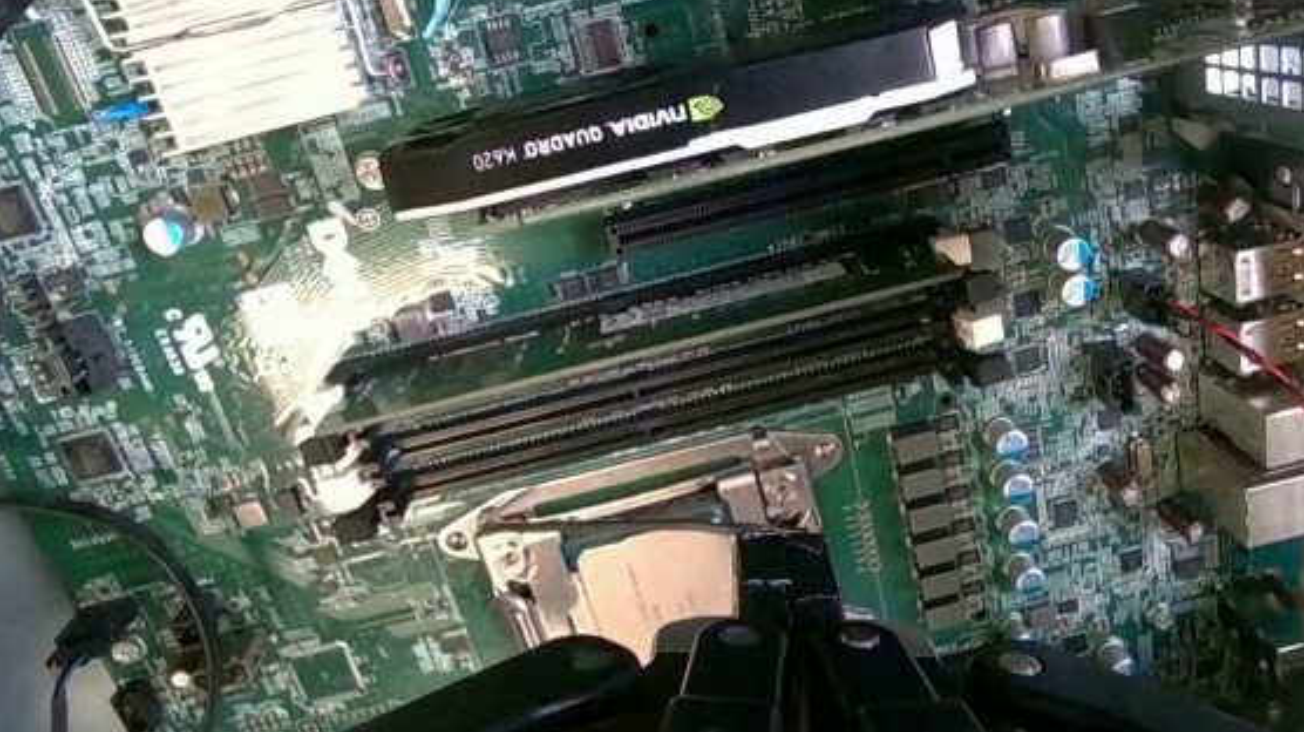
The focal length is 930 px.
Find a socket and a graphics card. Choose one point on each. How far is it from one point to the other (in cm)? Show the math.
Socket: pixel (629, 575), depth ≈ 22.9 cm
Graphics card: pixel (667, 125), depth ≈ 13.3 cm
Difference in the image plane ≈ 9.5 cm
Depth difference = 22.9 - 13.3 = 9.6 cm
Total distance = √(difference in the image plane² + depth difference²) = √(9.5² + 9.6²) = 13.5 cm
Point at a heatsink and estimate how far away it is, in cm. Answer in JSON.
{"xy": [226, 10], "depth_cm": 17.9}
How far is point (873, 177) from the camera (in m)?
0.201
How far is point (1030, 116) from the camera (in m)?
0.209
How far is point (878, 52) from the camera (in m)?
0.132
